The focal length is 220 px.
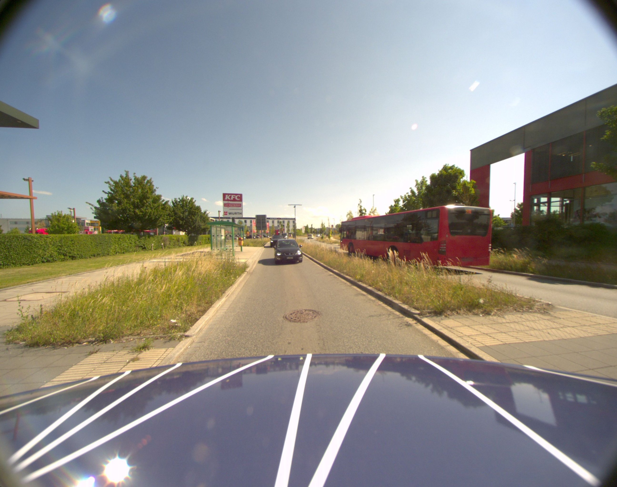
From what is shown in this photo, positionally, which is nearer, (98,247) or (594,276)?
(594,276)

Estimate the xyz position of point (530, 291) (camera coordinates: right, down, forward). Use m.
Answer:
(6.69, 1.38, 6.57)

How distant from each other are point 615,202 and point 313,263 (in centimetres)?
2353

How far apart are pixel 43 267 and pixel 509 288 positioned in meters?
19.0

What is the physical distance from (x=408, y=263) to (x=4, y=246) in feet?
57.0

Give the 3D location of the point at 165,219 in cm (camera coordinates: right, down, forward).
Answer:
(-1260, -230, 1894)

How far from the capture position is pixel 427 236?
9.51 meters

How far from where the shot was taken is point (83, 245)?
12.3m

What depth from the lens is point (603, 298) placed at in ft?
19.2

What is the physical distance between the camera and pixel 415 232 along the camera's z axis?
36.5 ft

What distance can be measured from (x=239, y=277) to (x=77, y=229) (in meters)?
38.9

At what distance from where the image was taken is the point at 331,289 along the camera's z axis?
22.8 feet

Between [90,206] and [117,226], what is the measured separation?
3.10 metres

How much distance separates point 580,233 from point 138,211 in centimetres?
3075

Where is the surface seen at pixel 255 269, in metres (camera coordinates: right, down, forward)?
(-2.97, 1.30, 11.91)

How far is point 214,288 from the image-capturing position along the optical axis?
6.05m

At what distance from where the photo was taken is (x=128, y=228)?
18.1m

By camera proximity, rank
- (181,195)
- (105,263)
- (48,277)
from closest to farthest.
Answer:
(48,277), (105,263), (181,195)

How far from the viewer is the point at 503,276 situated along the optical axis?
30.4ft

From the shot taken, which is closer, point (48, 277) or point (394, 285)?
point (394, 285)

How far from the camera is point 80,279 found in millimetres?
8006

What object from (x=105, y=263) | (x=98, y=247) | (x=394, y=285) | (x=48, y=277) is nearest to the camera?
(x=394, y=285)

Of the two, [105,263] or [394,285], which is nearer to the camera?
[394,285]
